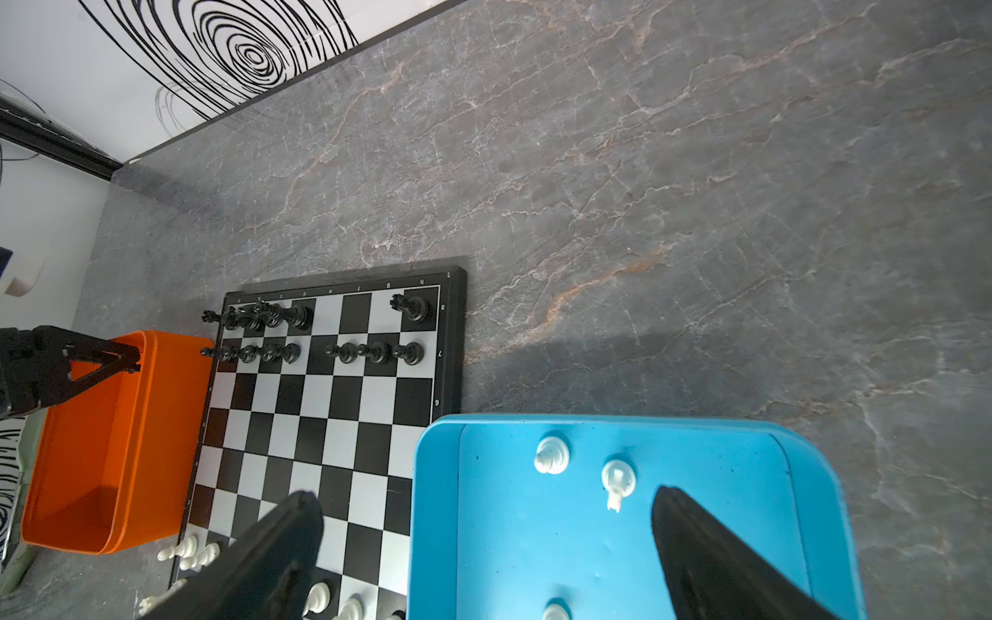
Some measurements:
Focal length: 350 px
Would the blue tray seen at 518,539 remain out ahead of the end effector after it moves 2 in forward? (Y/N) Y.
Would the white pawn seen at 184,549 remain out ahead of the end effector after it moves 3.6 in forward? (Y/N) Y.
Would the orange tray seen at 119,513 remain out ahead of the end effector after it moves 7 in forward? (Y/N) N.
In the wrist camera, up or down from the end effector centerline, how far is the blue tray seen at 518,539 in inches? Down: 5.0 in.
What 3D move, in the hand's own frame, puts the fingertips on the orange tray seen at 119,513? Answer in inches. Left: 12.2 in, down: 7.5 in, forward: 5.2 in.
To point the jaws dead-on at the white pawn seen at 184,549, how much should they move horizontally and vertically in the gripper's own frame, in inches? Left: 10.2 in, down: 8.7 in.
